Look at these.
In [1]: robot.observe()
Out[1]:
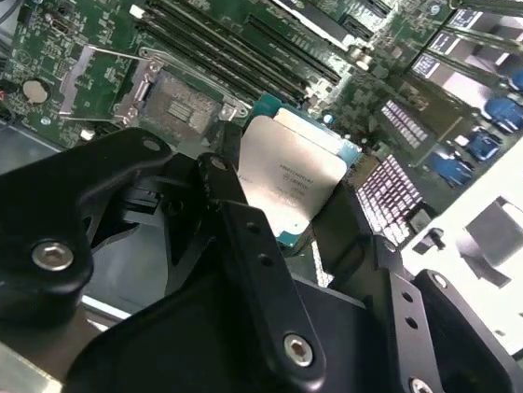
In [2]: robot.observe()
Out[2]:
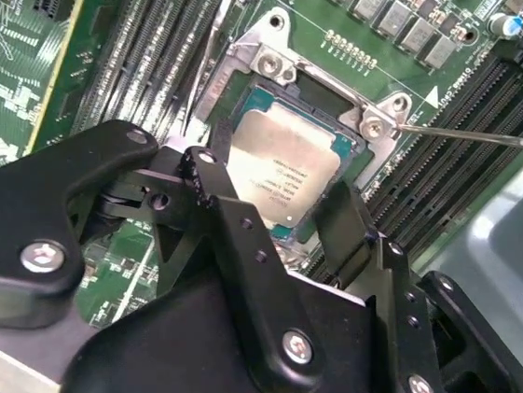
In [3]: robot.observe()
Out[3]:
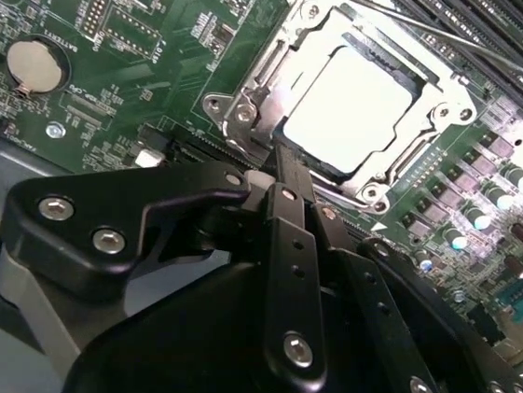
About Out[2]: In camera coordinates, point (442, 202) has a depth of 16 cm.
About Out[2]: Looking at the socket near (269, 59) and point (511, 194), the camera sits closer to the socket near (269, 59).
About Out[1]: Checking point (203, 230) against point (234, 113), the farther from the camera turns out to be point (234, 113).
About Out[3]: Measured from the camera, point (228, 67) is 15 cm away.
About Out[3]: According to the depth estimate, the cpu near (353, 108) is 15 cm from the camera.
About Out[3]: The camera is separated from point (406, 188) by 18 cm.
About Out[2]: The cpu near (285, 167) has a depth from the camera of 15 cm.
